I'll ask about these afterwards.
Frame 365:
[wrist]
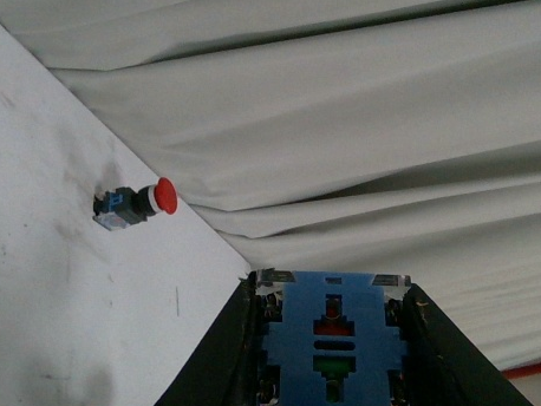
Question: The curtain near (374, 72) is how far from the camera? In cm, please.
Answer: The curtain near (374, 72) sits about 46.3 centimeters away.

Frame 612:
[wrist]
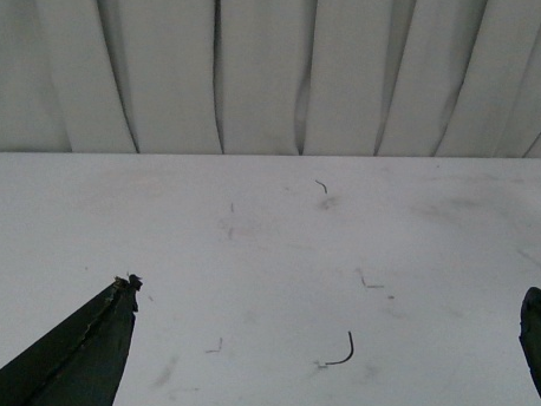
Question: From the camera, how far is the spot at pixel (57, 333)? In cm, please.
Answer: I'd estimate 8.1 centimeters.

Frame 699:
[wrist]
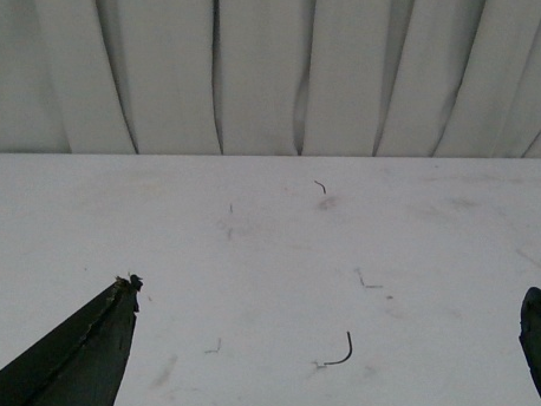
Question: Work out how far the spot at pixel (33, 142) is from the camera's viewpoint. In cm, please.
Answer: About 67.9 centimeters from the camera.

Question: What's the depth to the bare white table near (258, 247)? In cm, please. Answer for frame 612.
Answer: 51.8 centimeters.

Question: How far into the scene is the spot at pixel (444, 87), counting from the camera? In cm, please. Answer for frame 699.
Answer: Approximately 61.2 centimeters.

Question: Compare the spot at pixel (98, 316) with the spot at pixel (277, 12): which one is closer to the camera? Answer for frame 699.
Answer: I'd say the spot at pixel (98, 316).

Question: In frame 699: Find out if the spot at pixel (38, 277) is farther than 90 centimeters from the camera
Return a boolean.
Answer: false

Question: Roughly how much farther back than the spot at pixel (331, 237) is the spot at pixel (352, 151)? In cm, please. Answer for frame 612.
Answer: It's 14.8 centimeters farther away.

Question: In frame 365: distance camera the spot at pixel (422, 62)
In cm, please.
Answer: It's 45.6 centimeters away.

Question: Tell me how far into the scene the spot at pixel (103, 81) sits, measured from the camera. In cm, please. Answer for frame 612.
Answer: I'd estimate 60.9 centimeters.

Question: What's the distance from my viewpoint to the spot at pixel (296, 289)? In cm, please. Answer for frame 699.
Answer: It's 46.3 centimeters away.

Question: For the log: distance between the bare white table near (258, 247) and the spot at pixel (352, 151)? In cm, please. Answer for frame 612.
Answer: It's about 24.4 centimeters.

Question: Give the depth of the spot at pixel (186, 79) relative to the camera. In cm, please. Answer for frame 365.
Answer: The depth is 44.5 centimeters.

